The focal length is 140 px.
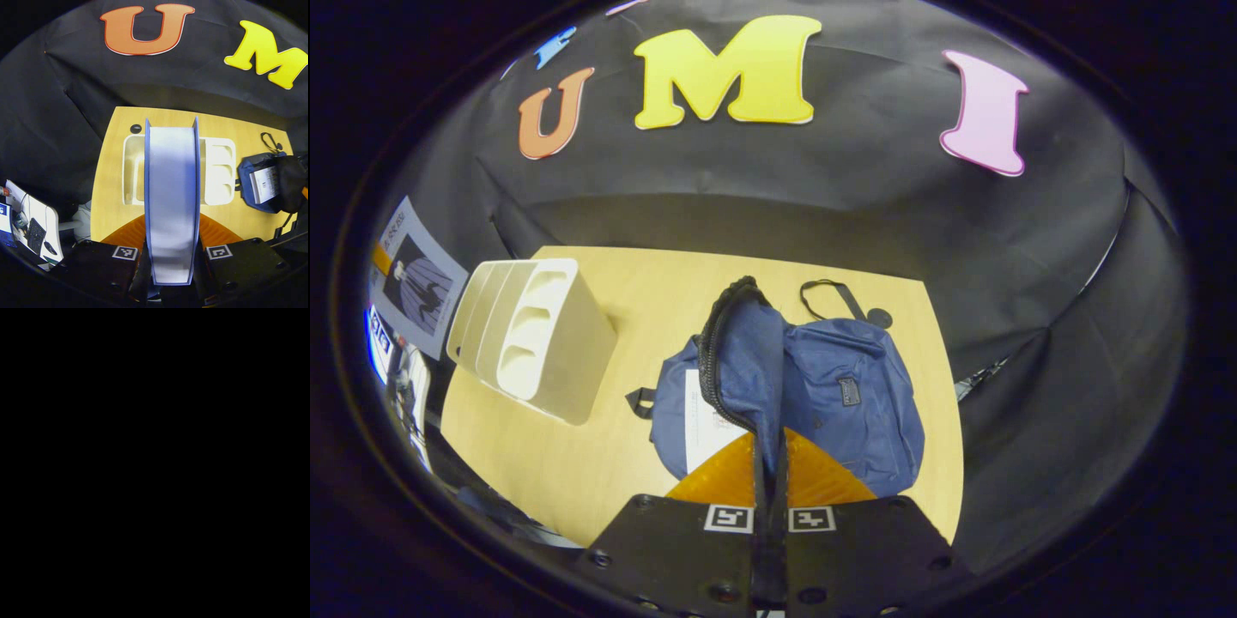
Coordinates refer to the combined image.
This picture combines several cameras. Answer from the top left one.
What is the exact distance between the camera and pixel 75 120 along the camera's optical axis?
0.693m

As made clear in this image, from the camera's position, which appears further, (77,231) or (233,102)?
(77,231)

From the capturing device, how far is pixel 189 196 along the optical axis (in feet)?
0.318

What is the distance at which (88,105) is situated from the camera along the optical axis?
26.68 inches

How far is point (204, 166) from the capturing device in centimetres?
37.0

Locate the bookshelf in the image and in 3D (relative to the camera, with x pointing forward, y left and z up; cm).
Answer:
(172, 194), at (9.8, -1.4, -3.5)

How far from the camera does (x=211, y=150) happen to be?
36.6 cm

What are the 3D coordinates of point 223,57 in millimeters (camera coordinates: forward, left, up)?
(326, -232, 409)

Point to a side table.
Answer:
(29,214)

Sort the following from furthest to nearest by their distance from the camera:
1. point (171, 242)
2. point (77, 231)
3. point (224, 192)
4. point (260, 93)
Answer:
1. point (77, 231)
2. point (260, 93)
3. point (224, 192)
4. point (171, 242)

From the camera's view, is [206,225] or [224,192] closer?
[206,225]

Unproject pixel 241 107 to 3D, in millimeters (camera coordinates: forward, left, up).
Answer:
(540, -428, 268)

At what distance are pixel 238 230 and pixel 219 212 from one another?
144mm

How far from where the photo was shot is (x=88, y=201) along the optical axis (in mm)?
1149

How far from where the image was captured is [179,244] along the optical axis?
0.087 metres

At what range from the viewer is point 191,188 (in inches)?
3.87

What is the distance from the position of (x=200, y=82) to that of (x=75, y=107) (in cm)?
66.2

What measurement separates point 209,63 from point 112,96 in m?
0.476

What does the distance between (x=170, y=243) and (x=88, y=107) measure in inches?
32.55
